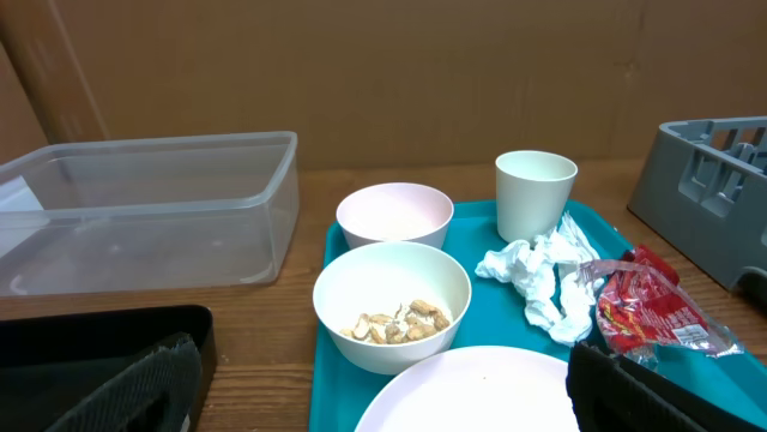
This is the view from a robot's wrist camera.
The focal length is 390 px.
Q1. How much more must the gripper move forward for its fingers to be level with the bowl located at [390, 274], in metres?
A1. 0.205 metres

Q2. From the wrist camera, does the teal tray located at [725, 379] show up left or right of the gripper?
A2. Right

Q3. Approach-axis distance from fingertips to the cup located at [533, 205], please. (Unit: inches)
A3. 10.2 inches

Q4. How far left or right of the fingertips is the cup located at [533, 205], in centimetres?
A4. 13.8 centimetres right

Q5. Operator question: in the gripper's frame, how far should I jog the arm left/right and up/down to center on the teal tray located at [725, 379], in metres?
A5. 0.233 metres right; 0.144 metres down

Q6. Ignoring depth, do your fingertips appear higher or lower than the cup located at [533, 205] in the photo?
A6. Lower

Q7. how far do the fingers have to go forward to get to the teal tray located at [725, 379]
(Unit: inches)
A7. 4.6 inches

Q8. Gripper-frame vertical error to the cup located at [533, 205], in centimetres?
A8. 7.8 centimetres down

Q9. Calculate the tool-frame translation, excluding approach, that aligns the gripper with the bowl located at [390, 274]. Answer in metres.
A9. 0.004 metres right; 0.117 metres down

